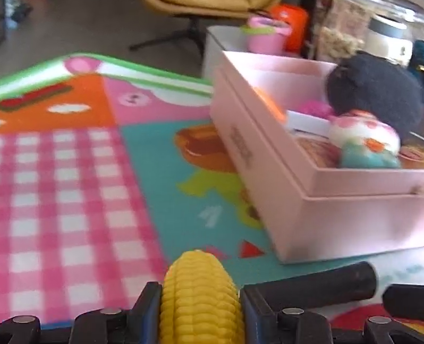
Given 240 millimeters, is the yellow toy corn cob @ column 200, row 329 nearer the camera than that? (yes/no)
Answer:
yes
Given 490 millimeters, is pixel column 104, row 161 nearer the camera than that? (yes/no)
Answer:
yes
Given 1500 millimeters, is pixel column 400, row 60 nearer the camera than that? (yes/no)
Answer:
yes
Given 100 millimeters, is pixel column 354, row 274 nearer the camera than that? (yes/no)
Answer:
no
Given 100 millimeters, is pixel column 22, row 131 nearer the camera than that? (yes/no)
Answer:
no
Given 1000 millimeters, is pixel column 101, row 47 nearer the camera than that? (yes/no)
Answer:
no
